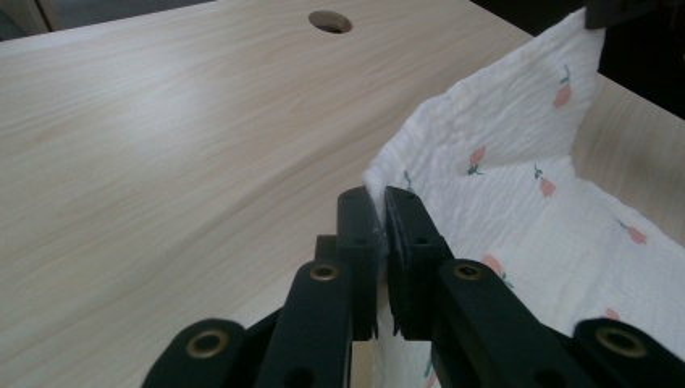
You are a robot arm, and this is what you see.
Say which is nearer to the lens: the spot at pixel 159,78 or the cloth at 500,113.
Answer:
cloth at 500,113
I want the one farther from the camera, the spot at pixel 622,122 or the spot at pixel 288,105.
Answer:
spot at pixel 622,122
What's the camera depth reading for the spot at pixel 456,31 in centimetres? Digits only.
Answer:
43.2
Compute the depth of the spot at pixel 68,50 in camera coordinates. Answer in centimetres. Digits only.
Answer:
27.3
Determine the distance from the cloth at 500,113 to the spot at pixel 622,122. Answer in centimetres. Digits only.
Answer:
25.5
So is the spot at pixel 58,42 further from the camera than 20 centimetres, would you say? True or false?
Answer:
True.
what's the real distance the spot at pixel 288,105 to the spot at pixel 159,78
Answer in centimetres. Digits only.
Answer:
10.3
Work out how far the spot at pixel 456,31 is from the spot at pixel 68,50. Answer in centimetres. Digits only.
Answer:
40.2
